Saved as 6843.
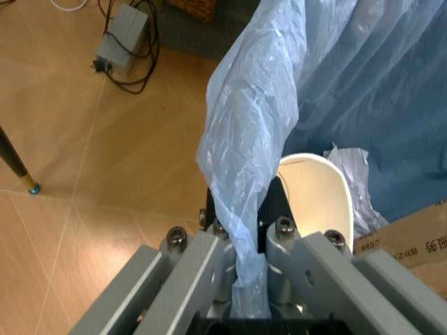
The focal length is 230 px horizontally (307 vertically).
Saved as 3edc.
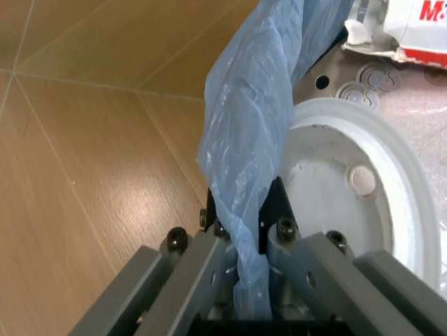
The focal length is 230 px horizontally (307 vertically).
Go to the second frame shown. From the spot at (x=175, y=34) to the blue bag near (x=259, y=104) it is 0.36 metres.
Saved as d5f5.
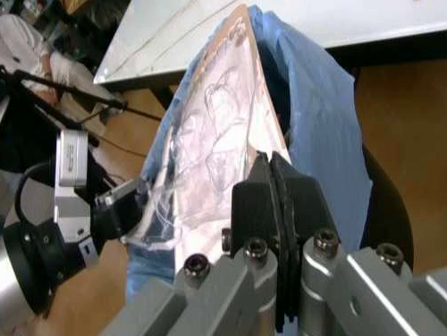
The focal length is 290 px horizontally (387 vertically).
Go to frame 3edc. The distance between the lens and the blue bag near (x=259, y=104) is 0.09 metres.
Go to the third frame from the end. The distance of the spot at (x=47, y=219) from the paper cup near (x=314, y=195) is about 0.91 metres.
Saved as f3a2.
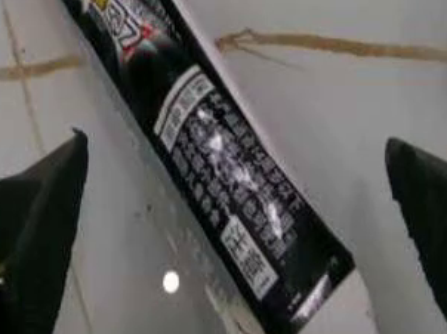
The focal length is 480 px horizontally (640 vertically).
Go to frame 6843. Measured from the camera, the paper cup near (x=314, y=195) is 0.17 metres away.
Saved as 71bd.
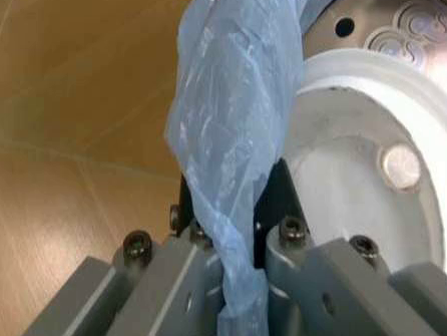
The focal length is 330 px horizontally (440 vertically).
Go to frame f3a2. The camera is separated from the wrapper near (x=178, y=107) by 0.12 metres.
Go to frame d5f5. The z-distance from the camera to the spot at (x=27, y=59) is 2.34 metres.
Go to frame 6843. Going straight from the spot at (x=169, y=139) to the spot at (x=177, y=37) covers 0.37 metres.
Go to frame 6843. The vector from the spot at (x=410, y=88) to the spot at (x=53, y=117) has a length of 1.07 metres.
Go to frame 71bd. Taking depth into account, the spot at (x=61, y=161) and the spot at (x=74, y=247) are 0.12 metres apart.
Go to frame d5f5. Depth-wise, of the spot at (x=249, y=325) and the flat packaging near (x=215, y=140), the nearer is the spot at (x=249, y=325).
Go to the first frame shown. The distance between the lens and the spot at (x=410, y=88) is 0.17 metres.
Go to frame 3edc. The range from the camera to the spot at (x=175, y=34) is 0.40 metres.
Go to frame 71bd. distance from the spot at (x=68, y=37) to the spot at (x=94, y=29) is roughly 0.05 metres
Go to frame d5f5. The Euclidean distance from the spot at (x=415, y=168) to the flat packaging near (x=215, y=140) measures 0.97 metres.
